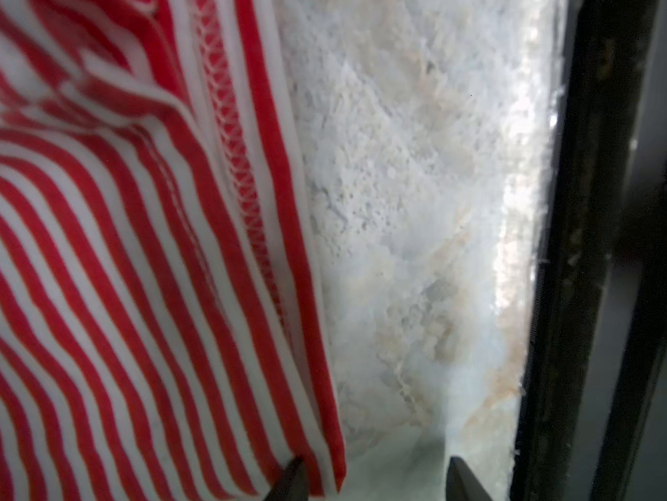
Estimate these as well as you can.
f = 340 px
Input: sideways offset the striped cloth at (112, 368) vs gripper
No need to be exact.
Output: The TCP must translate sideways to align with the striped cloth at (112, 368), by 7 cm to the left.
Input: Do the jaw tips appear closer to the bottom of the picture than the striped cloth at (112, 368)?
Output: Yes.
